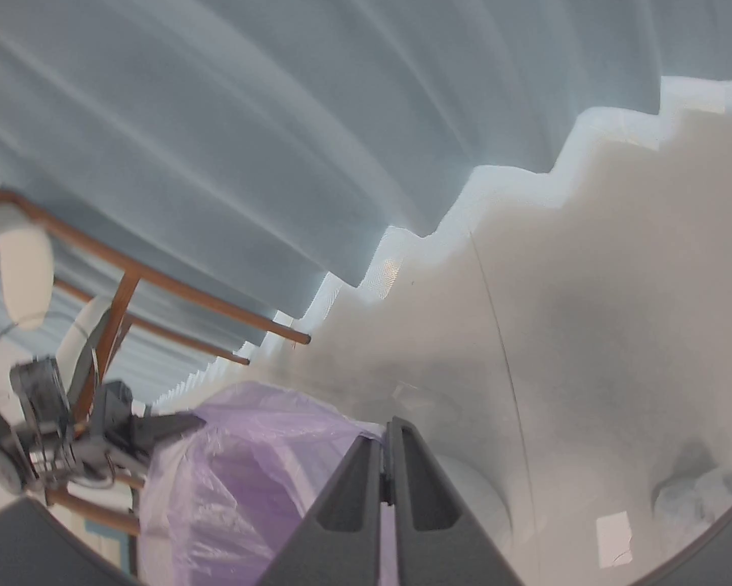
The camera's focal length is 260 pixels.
Depth of point x=235, y=156 from the viewer (centimeters)? A rough figure will do. Write numbers in words. Thirty-three centimetres
Depth of point x=599, y=449 from the viewer (centimeters)? A rough figure will do. Write numbers in words. Sixteen centimetres
Depth of point x=567, y=174 from the viewer (centimeters)? A rough figure will do. Write numbers in words. Thirty-one centimetres
Depth of point x=523, y=364 from the viewer (centimeters)? A rough figure will do. Write numbers in words. Twenty-six centimetres
Depth of point x=327, y=223 from the viewer (centimeters)? A rough figure will do. Write numbers in words. Forty-four centimetres
